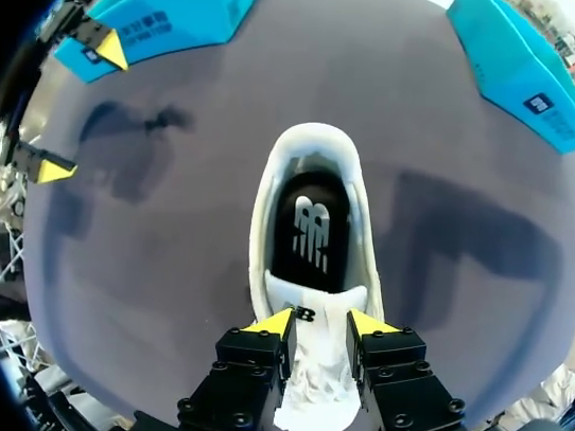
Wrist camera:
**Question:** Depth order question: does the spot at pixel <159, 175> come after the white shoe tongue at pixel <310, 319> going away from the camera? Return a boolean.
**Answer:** true

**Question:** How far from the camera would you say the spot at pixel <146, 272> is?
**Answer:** 219 mm

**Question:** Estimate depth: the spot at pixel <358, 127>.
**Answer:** 225 mm

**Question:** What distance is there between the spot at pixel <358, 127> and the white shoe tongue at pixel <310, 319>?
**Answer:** 203 mm

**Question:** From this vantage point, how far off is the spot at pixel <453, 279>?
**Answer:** 202 mm

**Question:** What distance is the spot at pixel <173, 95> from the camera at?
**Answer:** 241 mm

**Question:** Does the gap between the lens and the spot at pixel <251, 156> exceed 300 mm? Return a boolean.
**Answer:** false

